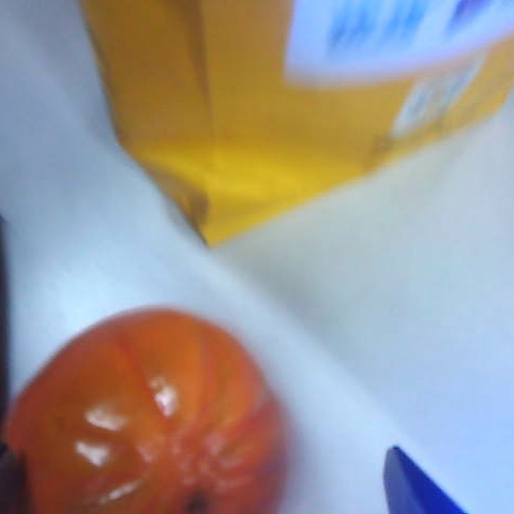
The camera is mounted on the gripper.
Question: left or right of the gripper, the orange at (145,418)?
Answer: left

